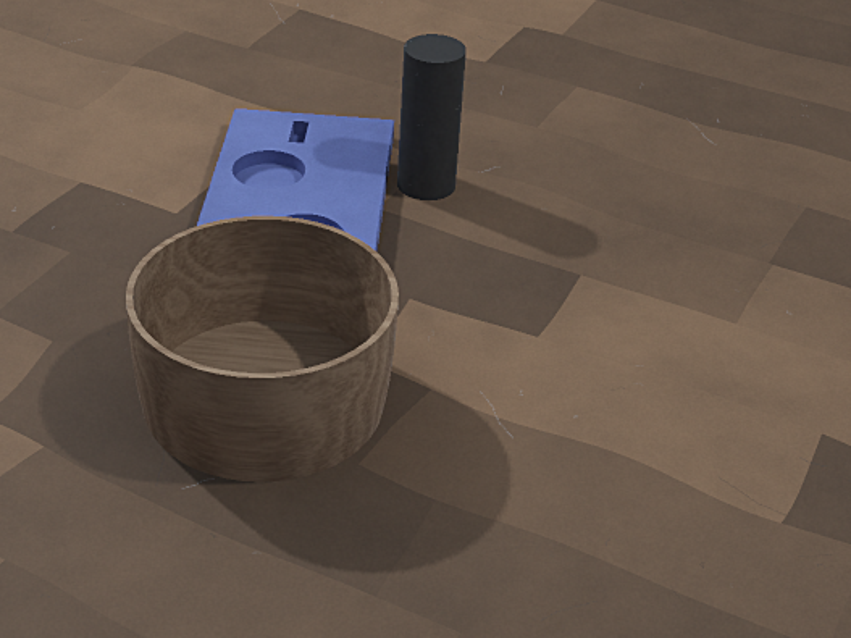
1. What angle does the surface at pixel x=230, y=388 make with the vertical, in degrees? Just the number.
0
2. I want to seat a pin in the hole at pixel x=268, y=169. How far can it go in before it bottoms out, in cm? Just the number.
0.7
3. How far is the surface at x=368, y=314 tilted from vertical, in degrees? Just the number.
4
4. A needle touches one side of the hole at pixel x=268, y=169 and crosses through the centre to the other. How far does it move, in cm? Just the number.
3.0
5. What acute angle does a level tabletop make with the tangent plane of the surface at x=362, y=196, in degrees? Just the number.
0
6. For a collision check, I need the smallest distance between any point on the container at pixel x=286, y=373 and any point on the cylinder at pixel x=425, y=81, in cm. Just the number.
9.4
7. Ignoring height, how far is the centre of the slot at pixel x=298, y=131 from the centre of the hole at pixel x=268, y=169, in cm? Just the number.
3.2
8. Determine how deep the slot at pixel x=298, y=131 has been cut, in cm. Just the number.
0.7
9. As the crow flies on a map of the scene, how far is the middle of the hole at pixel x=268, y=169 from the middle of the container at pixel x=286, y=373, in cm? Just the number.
13.1
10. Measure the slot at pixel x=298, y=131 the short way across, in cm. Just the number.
0.7
